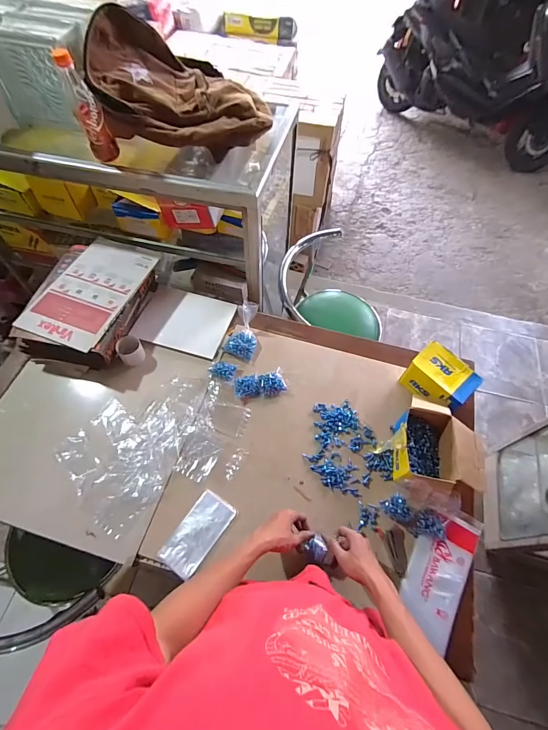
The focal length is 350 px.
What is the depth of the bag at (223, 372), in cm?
91.5
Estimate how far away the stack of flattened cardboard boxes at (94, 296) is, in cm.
94.5
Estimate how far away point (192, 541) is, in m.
0.72
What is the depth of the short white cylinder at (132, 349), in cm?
91.5
